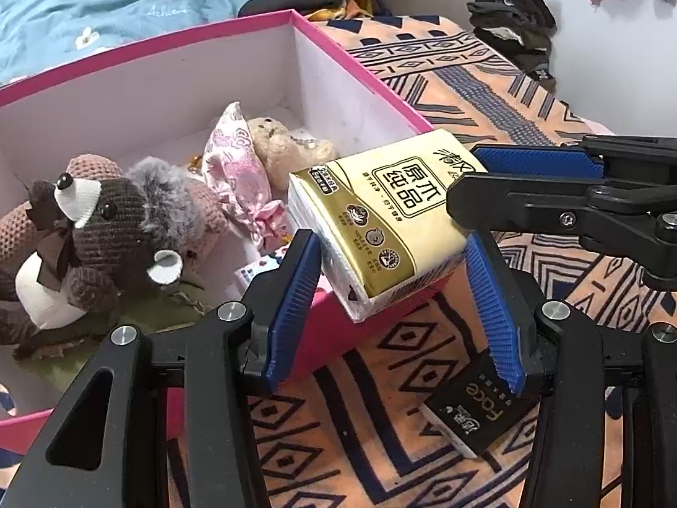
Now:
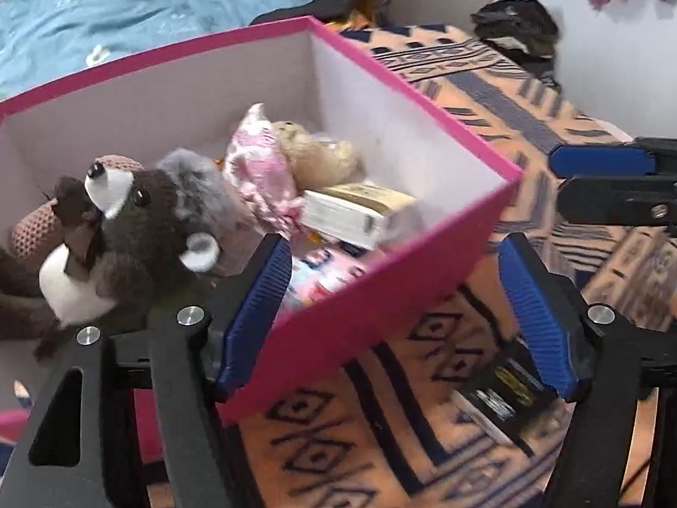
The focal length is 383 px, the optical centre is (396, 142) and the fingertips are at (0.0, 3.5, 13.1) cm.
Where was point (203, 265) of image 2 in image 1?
[168, 278]
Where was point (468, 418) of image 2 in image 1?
[435, 430]
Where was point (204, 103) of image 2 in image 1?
[185, 96]
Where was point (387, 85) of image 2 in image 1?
[365, 84]
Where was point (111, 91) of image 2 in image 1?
[92, 84]
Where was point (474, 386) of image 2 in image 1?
[443, 401]
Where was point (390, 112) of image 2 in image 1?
[369, 111]
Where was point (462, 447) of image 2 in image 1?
[428, 458]
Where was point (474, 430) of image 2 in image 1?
[441, 443]
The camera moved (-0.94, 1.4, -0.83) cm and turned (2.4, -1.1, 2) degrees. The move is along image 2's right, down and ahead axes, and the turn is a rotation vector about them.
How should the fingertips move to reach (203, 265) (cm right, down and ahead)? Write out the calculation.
Same point in image 1: (168, 278)
Lens distortion: too large to triangulate
Depth ≈ 13.9 cm
Right of the camera ≈ -8.1 cm
Down from the camera ≈ 5.1 cm
Offset = (right, down, depth) - fingertips = (-8.1, 5.1, 13.9) - (0.0, 3.5, 13.1) = (-8.1, 1.6, 0.8) cm
Would closing now pinch that exact spot? no
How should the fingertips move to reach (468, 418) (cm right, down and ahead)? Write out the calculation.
Same point in image 1: (435, 430)
Lens distortion: too large to triangulate
Depth ≈ 18.0 cm
Right of the camera ≈ 4.2 cm
Down from the camera ≈ 16.3 cm
Offset = (right, down, depth) - fingertips = (4.2, 16.3, 18.0) - (0.0, 3.5, 13.1) = (4.2, 12.8, 4.9) cm
Would closing now pinch that exact spot? no
